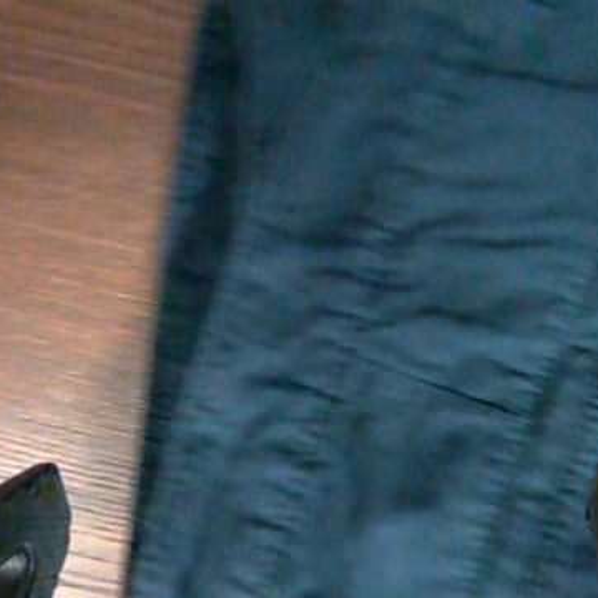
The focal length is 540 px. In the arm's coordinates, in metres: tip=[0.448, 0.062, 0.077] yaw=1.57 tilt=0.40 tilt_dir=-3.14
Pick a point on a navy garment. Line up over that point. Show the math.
Navy garment: at (514, 281)
Where the gripper would land: (328, 392)
Gap right in the image ~ 0.058 m
Gap up in the image ~ 0.036 m
Image right, in the arm's axes = (cos(yaw), sin(yaw)) = (cos(1.57), sin(1.57)) = (0.001, 1.000)
Image up, in the arm's axes = (-sin(yaw), cos(yaw)) = (-1.000, 0.001)
Move = gap right * image right + gap up * image up = 0.058 * (0.001, 1.000) + 0.036 * (-1.000, 0.001) = (-0.036, 0.058) m
Target = tip + move = (0.448, 0.062) + (-0.036, 0.058) = (0.412, 0.120) m
Length of the move = sqrt((-0.036)**2 + 0.058**2) = 0.068 m
Lined up already (within 0.02 m)? 0.068 >= 0.02, so no
